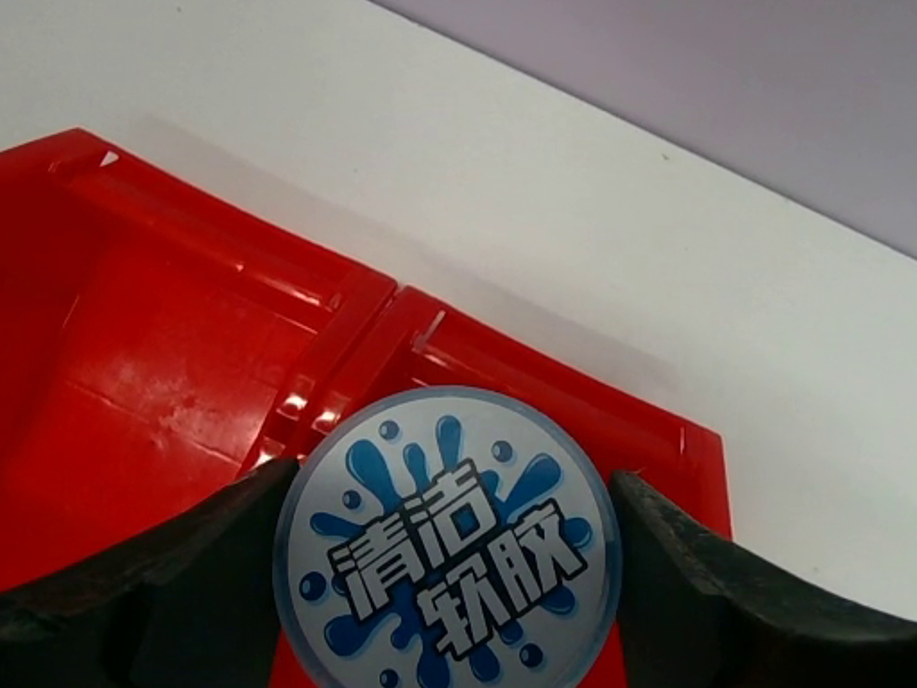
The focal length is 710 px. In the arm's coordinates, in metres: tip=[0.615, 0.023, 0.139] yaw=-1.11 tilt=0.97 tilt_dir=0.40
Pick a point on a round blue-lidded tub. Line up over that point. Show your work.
Round blue-lidded tub: at (445, 559)
Spot straight below the gripper: (451, 482)
Gap right in the picture ≈ -0.002 m
Gap up in the picture ≈ -0.013 m
Picture right, in the arm's axes = (cos(yaw), sin(yaw)) = (cos(-1.11), sin(-1.11)) = (0.445, -0.896)
Picture up, in the arm's axes = (-sin(yaw), cos(yaw)) = (0.896, 0.445)
Move = gap right · picture right + gap up · picture up = -0.002 · (0.445, -0.896) + (-0.013) · (0.896, 0.445) = (-0.013, -0.004) m
New position = tip + move = (0.615, 0.023) + (-0.013, -0.004) = (0.602, 0.019) m
Distance to move = √((-0.013)² + (-0.004)²) = 0.014 m
Lined up before moving (within 0.02 m)? 0.014 < 0.02, so yes
